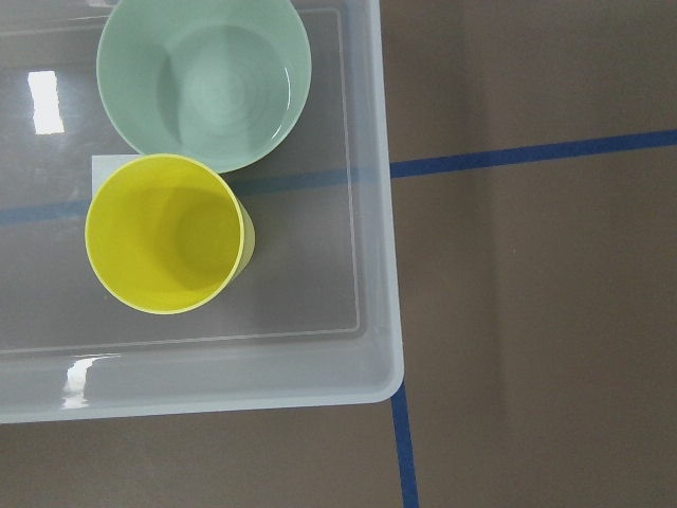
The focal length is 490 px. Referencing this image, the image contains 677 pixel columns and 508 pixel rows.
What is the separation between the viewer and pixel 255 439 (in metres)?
0.319

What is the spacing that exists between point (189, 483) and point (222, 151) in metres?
0.216

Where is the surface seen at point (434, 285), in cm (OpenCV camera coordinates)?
(6.2, 1.8, 31.8)

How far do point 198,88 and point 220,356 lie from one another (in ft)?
0.569

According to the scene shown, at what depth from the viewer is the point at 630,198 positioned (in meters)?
0.317

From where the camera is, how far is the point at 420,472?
318mm

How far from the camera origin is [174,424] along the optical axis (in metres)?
0.320

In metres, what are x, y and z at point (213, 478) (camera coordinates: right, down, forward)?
(-0.082, 0.144, 0.319)

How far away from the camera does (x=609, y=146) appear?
1.040ft

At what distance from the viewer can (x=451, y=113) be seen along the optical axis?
0.318 m

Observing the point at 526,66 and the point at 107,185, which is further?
the point at 526,66

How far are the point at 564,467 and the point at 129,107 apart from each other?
0.355m

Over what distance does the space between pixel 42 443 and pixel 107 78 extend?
23.6 cm

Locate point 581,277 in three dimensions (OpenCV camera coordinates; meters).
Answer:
(0.156, 0.013, 0.317)

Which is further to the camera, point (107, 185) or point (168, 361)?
point (168, 361)

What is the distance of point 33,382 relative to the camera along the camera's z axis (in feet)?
0.943

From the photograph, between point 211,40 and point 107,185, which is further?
point 211,40

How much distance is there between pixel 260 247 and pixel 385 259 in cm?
11.8

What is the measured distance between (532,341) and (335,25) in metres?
0.240

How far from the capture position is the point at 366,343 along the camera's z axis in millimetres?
313

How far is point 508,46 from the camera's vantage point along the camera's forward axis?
317mm
